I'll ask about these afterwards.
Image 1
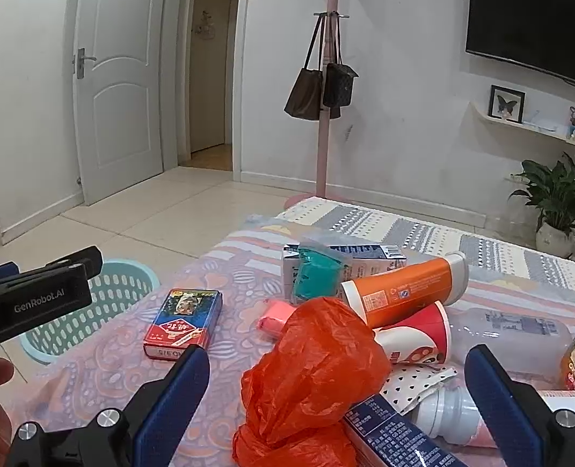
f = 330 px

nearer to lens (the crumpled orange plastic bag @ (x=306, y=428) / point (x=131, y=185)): the crumpled orange plastic bag @ (x=306, y=428)
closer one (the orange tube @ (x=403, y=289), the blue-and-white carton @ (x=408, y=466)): the blue-and-white carton
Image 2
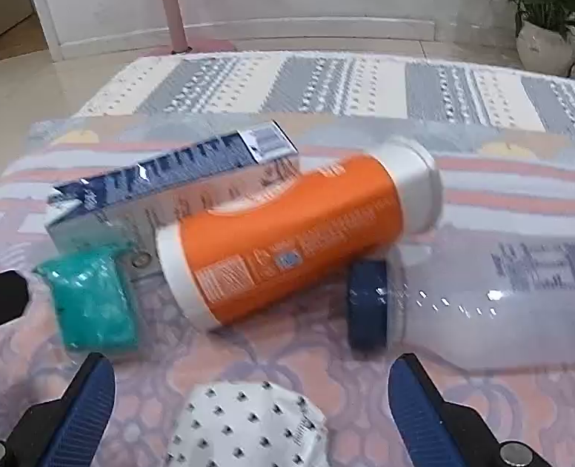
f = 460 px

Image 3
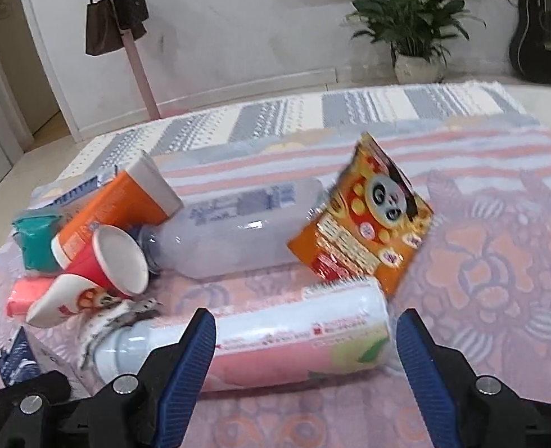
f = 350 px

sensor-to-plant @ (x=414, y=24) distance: 1.11m
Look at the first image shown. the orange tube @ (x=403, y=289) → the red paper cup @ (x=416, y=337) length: 0.07m
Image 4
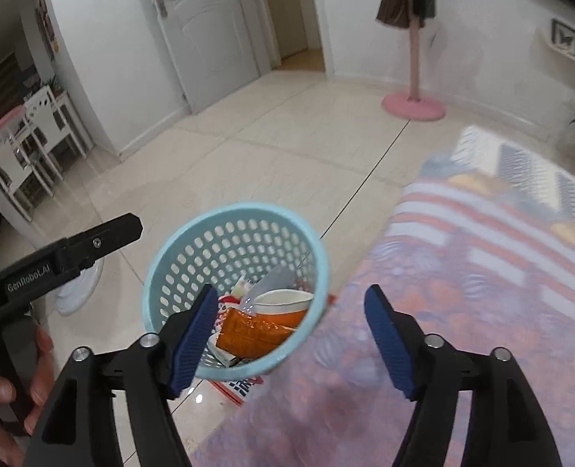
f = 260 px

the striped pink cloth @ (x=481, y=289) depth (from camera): 0.18m
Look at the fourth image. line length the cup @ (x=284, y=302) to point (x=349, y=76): 1.71m
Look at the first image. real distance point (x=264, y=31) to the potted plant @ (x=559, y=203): 1.82m
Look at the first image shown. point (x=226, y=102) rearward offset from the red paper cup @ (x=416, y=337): 3.22m
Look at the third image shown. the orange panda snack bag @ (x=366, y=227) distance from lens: 0.23m
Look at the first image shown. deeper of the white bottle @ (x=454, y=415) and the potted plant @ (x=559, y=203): the potted plant
